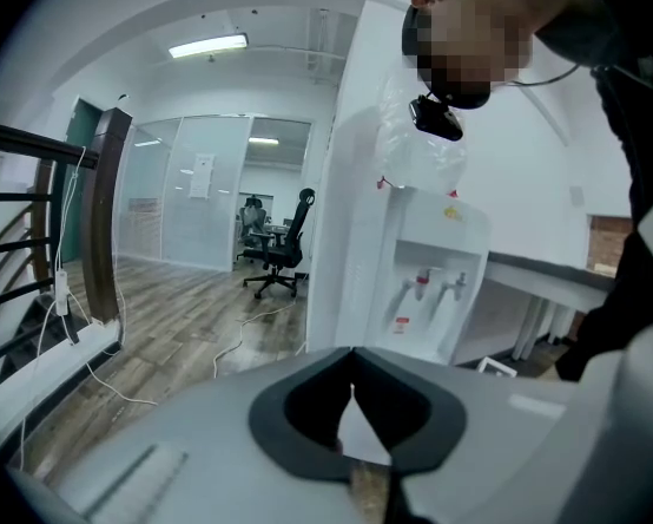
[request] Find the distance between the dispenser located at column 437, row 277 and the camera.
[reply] 1.2 feet, roughly.
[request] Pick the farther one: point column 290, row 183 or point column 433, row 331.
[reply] Point column 290, row 183.
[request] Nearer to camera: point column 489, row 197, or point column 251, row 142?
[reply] Point column 489, row 197 is the nearer one.
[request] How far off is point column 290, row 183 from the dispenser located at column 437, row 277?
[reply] I'd say 11.1 feet.
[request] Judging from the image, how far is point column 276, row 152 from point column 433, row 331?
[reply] Roughly 10.3 feet.
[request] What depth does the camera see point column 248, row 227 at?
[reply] Point column 248, row 227 sits about 9.4 feet away.
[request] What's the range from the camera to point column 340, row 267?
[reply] Approximately 2.0 feet.
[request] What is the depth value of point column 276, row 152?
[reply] It's 8.5 feet away.
